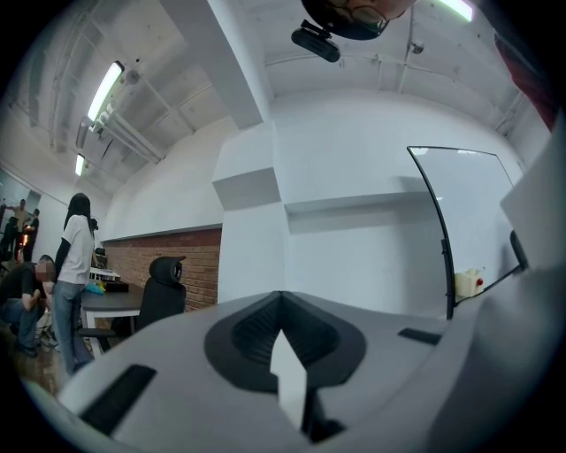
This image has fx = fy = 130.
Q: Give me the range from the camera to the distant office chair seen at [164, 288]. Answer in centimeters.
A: Approx. 51.8 cm.
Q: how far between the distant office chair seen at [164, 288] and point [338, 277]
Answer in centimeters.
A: Approx. 96.6 cm.
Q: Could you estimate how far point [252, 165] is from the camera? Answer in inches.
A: Approx. 27.6 in.
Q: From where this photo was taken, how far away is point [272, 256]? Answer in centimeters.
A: Approx. 66.9 cm.
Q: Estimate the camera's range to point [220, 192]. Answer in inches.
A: Approx. 30.6 in.
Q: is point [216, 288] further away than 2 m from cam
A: Nope.
